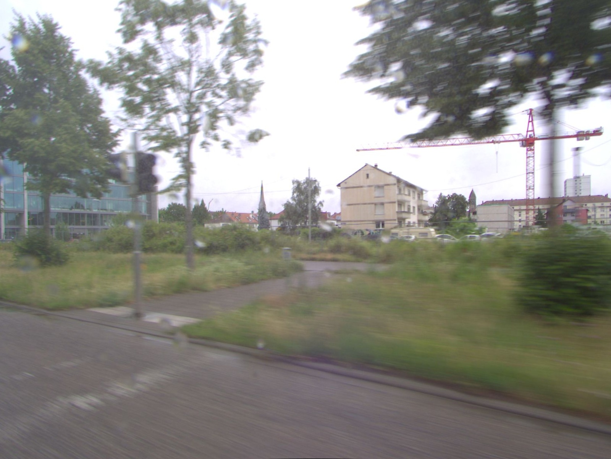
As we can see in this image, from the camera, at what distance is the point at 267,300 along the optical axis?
22.3 ft

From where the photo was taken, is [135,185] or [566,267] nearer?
[566,267]

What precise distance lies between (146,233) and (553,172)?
29404mm

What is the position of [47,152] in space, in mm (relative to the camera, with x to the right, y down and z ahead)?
(-10502, -3018, 15495)

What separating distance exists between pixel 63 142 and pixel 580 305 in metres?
17.9

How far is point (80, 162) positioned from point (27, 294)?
912cm

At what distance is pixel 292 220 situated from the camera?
68.4m

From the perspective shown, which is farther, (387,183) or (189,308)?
(387,183)

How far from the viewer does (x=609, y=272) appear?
6.05 m

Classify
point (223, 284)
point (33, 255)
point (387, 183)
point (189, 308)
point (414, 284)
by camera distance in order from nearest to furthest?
point (189, 308)
point (414, 284)
point (223, 284)
point (33, 255)
point (387, 183)

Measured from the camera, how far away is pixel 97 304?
853 centimetres

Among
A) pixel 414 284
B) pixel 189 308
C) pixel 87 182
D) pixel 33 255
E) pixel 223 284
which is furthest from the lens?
pixel 87 182

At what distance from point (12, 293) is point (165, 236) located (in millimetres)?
19172

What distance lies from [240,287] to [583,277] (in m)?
8.23

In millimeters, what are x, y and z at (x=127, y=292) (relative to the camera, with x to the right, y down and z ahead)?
(-4244, 1446, 9009)

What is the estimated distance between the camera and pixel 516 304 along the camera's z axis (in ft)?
22.1

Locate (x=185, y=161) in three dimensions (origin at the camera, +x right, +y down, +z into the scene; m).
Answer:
(-3.96, -2.16, 12.50)

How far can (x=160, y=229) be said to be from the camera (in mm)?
30875

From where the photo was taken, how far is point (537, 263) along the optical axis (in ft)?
22.1

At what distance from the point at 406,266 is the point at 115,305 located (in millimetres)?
8624

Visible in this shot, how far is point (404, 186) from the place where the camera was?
64410 mm

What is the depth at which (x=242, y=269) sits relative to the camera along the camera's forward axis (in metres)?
12.2

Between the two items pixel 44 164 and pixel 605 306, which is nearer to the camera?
pixel 605 306
